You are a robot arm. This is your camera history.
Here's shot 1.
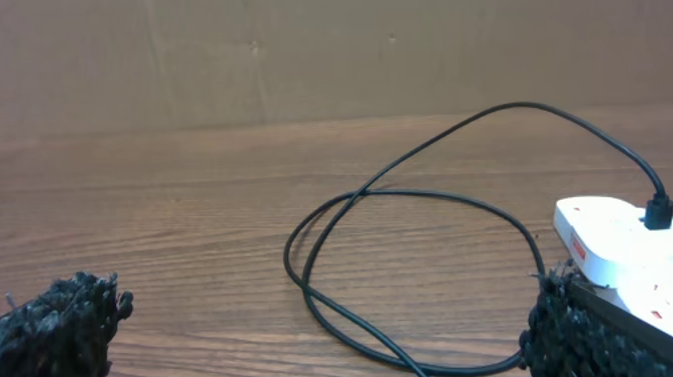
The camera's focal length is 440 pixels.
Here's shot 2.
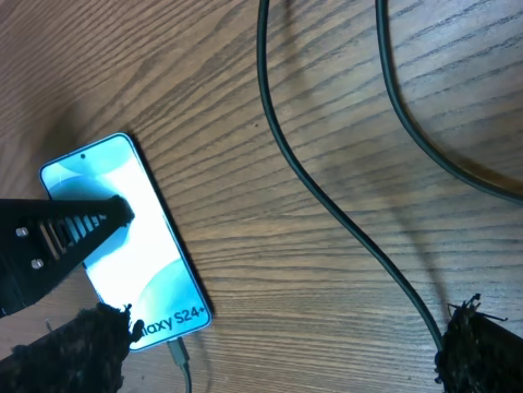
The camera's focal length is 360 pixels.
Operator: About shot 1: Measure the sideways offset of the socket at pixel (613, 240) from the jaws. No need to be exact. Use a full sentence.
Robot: The sideways correction needed to align the end effector with the socket at pixel (613, 240) is 0.19 m right.
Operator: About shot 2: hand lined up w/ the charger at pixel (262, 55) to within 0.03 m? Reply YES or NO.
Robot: NO
